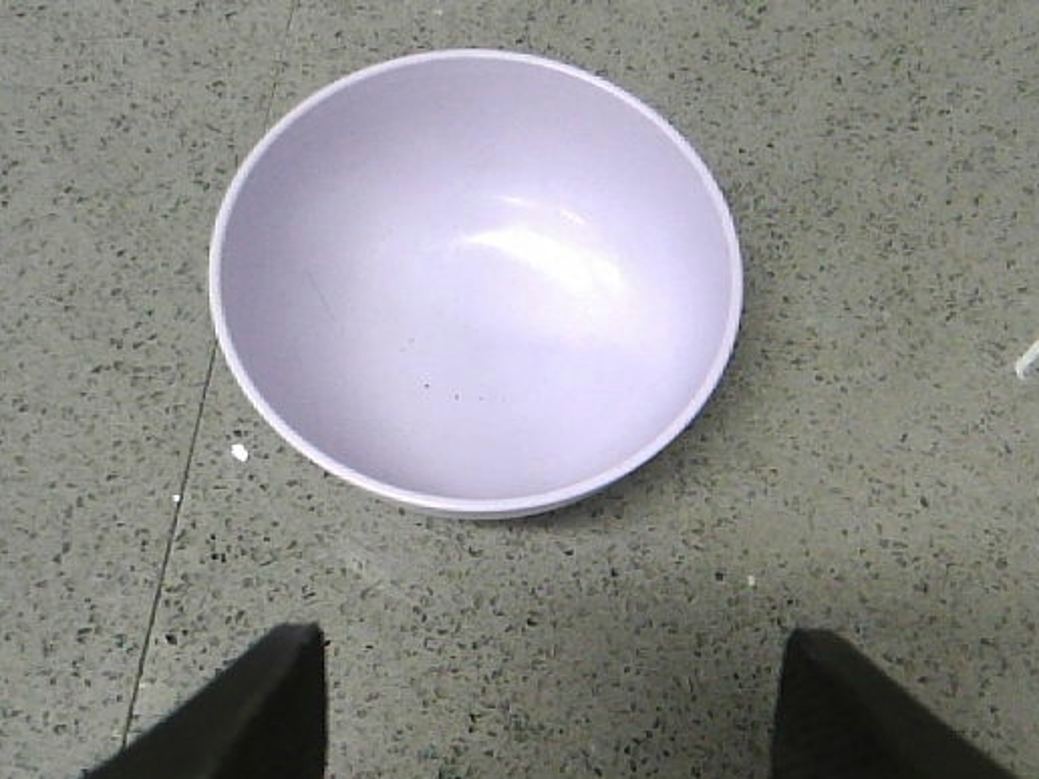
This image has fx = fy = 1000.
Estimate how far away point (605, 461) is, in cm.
25.2
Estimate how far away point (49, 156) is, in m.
0.32
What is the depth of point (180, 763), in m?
0.08
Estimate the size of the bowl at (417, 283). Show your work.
Actual size ≈ 13.0 cm
Opposite edges: (210, 283), (739, 283)
Size in pixels = 739 - 210 = 529 px
